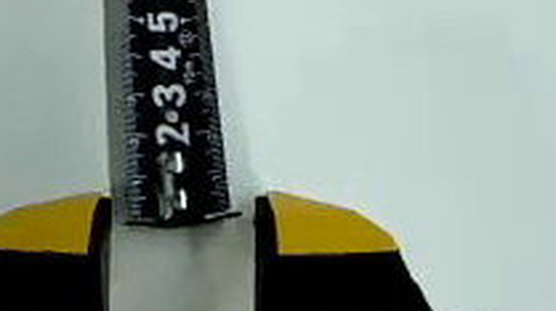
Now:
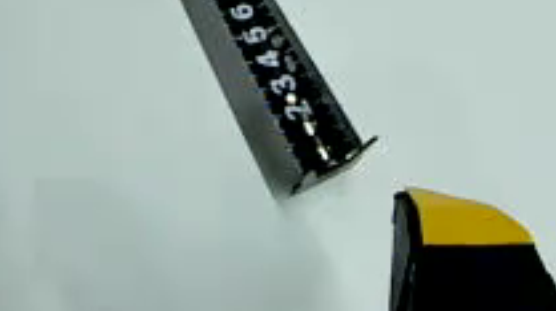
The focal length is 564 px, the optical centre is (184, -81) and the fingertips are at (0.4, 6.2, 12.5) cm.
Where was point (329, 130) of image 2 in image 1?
[199, 176]
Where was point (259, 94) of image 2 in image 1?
[131, 100]
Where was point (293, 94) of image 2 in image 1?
[177, 112]
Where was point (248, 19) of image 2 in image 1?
out of view
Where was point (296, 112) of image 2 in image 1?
[170, 136]
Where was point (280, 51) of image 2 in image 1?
[184, 53]
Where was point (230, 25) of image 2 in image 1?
[134, 1]
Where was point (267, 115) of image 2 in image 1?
[132, 130]
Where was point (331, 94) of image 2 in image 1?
[219, 127]
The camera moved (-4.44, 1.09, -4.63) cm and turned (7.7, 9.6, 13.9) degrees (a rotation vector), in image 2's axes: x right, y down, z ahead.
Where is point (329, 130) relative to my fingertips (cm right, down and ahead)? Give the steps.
Same point in image 1: (199, 176)
Lens distortion: large, but it mostly cancels out here
With the camera's turn undone = (199, 176) rotated by (-7.7, -9.6, -13.9) degrees = (178, 273)
Shift in x = 178 - 329 = -151 px
Pixels from centre = 178 - 184 = -6 px
Depth = (focal length * move right - pixels from centre * move ahead) / shift = (564 * (-4.44) - (-6) * (-4.63)) / (-151) = (-2504.16 - 27.78) / (-151) = -2531.94 / (-151) = 16.8 cm
Right of the camera: about 4.7 cm
Down from the camera: about 6.8 cm
Offset = (right, down, depth) - fingertips = (4.7, 6.8, 16.8) - (0.4, 6.2, 12.5) = (4.3, 0.6, 4.3) cm
Would closing now pinch that exact spot? no
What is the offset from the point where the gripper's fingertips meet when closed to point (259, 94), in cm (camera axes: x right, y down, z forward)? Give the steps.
Same point in image 1: (131, 100)
Lens distortion: small
With the camera's turn undone = (131, 100) rotated by (-7.7, -9.6, -13.9) degrees = (87, 213)
Shift in x = 87 - 259 = -172 px
Pixels from centre = 87 - 184 = -97 px
Depth = (focal length * move right - pixels from centre * move ahead) / shift = (564 * (-4.44) - (-97) * (-4.63)) / (-172) = (-2504.16 - 449.11) / (-172) = -2953.27 / (-172) = 17.2 cm
Right of the camera: about 2.4 cm
Down from the camera: about 5.6 cm
Offset = (right, down, depth) - fingertips = (2.4, 5.6, 17.2) - (0.4, 6.2, 12.5) = (2.0, -0.6, 4.7) cm
Would closing now pinch that exact spot? no
